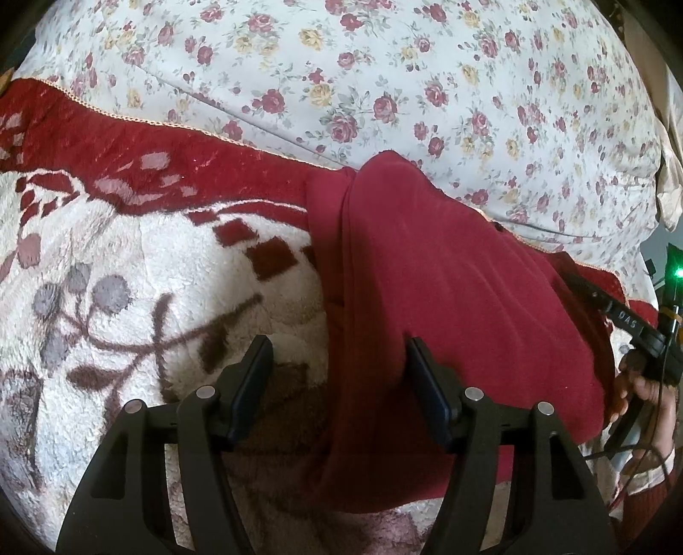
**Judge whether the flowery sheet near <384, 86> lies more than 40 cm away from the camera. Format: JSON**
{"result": false}

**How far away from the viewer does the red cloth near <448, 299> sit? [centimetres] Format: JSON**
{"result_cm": 14.6}

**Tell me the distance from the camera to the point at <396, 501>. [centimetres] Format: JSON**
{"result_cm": 8.5}

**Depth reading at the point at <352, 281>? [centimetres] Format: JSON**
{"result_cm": 13.2}

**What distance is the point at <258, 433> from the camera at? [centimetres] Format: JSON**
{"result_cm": 9.7}

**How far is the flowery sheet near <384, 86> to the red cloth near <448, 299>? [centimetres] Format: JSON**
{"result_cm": 21.0}

